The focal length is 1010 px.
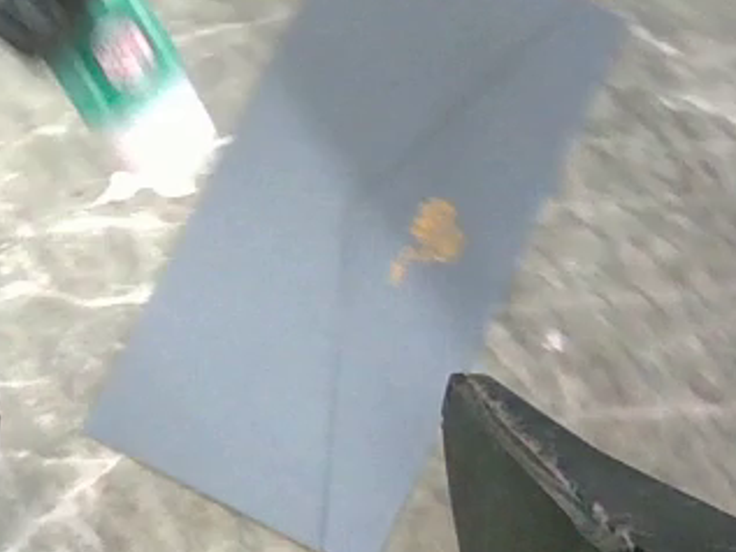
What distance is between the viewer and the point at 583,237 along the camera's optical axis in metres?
0.369

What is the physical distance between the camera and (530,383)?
0.360 m

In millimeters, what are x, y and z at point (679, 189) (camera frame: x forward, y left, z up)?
(375, -110, 31)

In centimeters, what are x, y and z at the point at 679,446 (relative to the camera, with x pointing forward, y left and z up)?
(36.2, -10.6, -5.9)

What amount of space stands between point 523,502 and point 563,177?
276mm

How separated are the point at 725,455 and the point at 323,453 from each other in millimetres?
139

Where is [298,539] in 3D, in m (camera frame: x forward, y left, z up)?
(0.343, 0.024, -0.089)

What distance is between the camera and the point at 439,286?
0.361 metres

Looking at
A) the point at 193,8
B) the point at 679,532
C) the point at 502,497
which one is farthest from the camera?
the point at 193,8

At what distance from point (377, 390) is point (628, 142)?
12.8cm

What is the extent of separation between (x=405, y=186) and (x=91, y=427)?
140mm

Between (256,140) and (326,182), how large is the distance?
2.9 centimetres

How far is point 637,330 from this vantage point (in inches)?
14.42

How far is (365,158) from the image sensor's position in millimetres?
365

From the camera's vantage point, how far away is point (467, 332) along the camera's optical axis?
35.9cm

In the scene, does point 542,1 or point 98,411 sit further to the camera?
point 542,1

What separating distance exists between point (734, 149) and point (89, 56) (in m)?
0.284

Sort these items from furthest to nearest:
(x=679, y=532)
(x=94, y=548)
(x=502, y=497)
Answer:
(x=94, y=548)
(x=502, y=497)
(x=679, y=532)

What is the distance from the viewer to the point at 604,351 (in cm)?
36.4

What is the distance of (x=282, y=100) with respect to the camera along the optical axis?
365mm

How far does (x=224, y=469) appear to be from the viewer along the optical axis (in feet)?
1.127

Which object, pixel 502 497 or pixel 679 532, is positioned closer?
pixel 679 532

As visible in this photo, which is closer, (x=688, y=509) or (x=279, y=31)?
(x=688, y=509)
